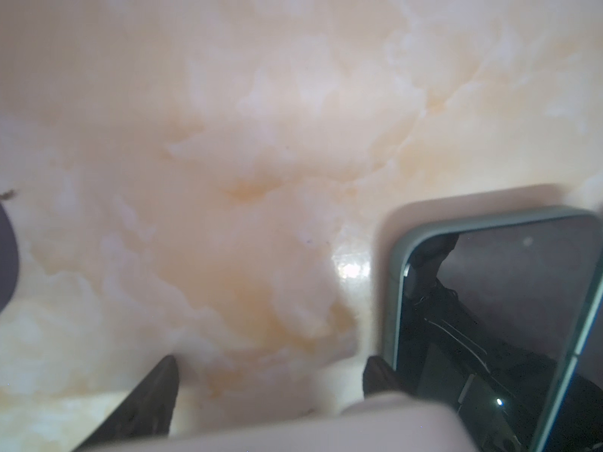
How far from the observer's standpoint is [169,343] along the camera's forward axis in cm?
8.4

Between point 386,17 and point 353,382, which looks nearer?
point 386,17

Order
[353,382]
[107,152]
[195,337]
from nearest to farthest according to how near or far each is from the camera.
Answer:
1. [107,152]
2. [195,337]
3. [353,382]

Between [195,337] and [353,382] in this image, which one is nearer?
[195,337]

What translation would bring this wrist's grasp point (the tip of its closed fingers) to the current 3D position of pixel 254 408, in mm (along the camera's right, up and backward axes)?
(-6, -17, -6)

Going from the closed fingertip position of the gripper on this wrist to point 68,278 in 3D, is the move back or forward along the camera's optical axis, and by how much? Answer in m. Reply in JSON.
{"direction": "back", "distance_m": 0.023}

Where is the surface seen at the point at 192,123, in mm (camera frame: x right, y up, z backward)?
(-30, 26, -66)

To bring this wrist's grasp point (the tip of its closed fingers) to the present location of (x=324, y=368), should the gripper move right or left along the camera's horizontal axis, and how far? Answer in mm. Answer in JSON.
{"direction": "right", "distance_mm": 21}

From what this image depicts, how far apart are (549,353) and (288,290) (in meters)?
0.10

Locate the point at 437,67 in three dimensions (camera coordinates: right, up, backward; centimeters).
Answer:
(3.7, 4.1, -7.6)

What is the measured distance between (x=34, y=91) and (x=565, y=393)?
211mm

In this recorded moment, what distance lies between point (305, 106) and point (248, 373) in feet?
0.29

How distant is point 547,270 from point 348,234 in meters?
0.07

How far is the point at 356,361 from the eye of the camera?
10.2 centimetres

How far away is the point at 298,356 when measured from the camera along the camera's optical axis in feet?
0.32

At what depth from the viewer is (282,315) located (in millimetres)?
89

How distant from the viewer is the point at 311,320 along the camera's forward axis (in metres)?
0.09

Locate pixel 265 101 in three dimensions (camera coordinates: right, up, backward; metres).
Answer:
(-0.010, 0.032, -0.069)

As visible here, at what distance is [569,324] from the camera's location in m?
0.11

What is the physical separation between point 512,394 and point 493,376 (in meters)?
0.01

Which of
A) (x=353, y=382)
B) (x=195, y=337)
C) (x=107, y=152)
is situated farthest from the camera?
(x=353, y=382)

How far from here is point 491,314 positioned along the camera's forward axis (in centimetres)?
9.8

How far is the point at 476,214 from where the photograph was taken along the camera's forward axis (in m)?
0.09

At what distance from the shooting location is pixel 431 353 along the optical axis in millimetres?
99

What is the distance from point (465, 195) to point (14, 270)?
0.14m

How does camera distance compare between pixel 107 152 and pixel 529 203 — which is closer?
pixel 107 152

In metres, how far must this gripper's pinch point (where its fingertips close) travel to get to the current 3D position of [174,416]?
0.04
